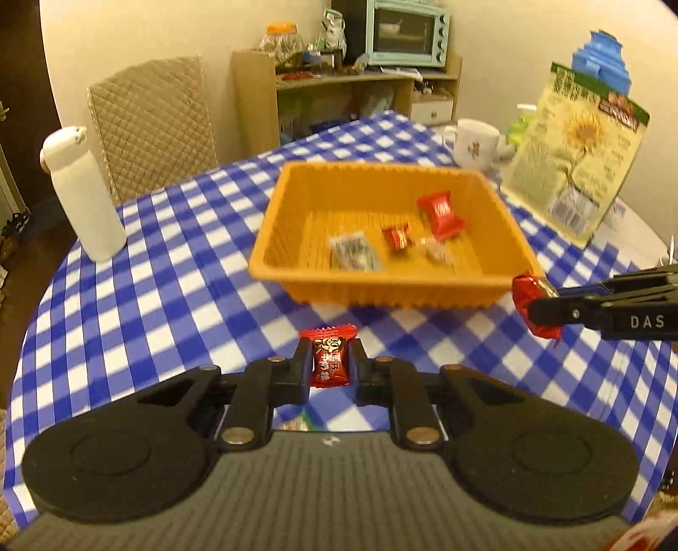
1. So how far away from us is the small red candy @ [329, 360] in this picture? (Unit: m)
0.141 m.
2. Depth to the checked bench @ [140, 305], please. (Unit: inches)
12.1 in.
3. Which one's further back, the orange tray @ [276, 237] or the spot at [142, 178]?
The spot at [142, 178].
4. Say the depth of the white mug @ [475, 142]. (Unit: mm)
490 mm.
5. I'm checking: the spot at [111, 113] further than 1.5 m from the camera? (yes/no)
No.
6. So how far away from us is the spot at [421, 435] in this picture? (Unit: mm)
59 mm.
